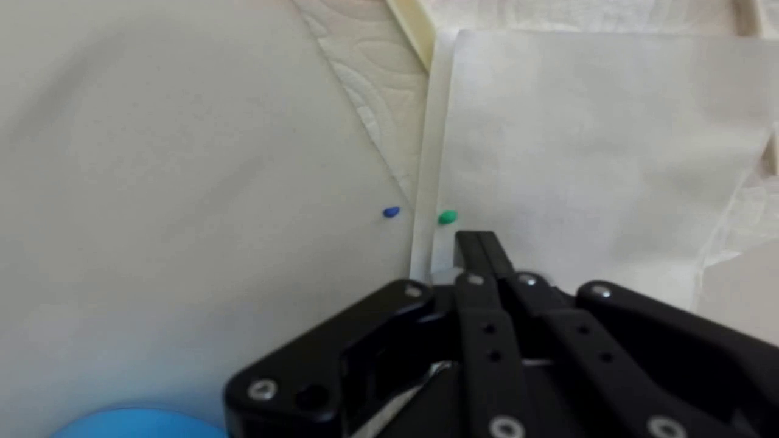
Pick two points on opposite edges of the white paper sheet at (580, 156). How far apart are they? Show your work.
Physical span ≈ 12.6 cm
Edges: (444, 140), (744, 177)
Span in pixels = √((744 - 444)² + (177 - 140)²) = 302 px
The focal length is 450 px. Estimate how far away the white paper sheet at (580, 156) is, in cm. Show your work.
Depth = focal length × physical span / span in pixels = 450 × 12.6 / 302 = 18.8 cm
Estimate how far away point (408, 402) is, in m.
0.089
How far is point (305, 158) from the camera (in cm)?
17.6
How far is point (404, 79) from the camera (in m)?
0.162
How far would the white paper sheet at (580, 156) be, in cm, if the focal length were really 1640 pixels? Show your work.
Depth = focal length × physical span / span in pixels = 1640 × 12.6 / 302 = 68.4 cm
